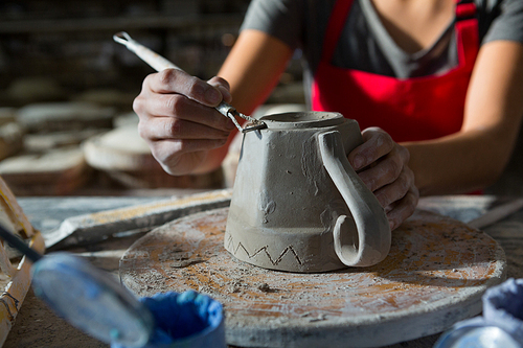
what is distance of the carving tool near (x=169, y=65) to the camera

about 46.1 cm

